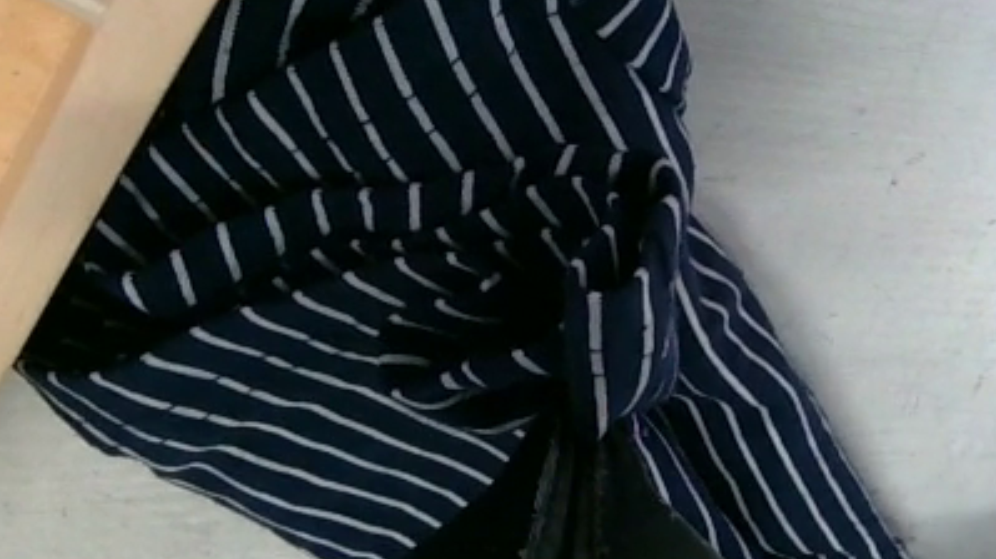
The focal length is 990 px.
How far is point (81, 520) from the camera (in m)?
0.19
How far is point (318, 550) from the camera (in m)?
0.20
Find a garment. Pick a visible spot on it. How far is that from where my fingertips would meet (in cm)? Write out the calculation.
Where the fingertips would meet: at (591, 421), depth ~ 14.9 cm
Garment: at (398, 228), depth ~ 15.6 cm
Ahead = object depth - fingertip depth = 15.6 - 14.9 = 0.7 cm
Right of the fingertips ~ -3.1 cm
Down from the fingertips ~ -3.0 cm
Distance = sqrt(ahead**2 + right**2 + down**2) = sqrt(0.7**2 + (-3.1)**2 + (-3.0)**2) = 4.4 cm
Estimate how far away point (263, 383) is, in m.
0.17
